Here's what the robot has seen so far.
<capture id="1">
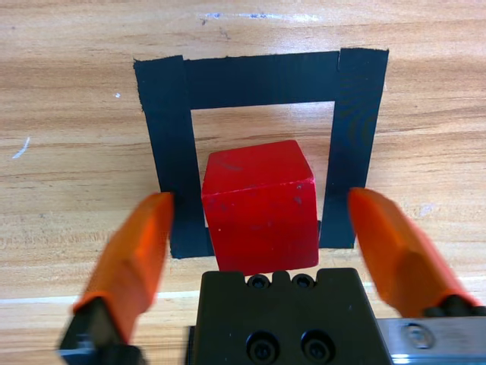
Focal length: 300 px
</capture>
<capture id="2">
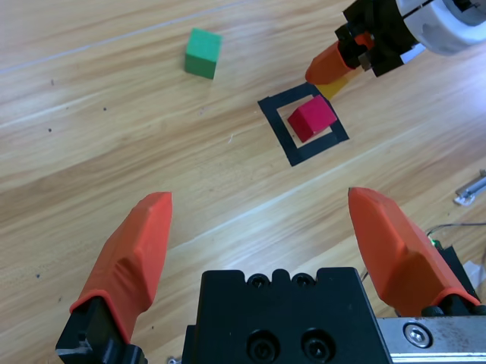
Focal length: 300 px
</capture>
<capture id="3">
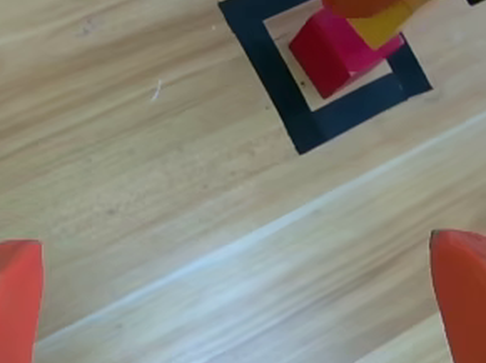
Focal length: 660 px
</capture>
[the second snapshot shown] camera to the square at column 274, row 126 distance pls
around 0.412 m
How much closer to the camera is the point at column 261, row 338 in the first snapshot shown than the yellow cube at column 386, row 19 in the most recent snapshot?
0.262 m
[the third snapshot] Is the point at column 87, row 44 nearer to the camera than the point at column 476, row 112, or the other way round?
the point at column 87, row 44
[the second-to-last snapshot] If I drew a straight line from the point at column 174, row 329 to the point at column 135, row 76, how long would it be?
around 0.317 m
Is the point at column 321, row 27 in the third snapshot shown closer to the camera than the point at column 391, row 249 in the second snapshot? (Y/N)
N
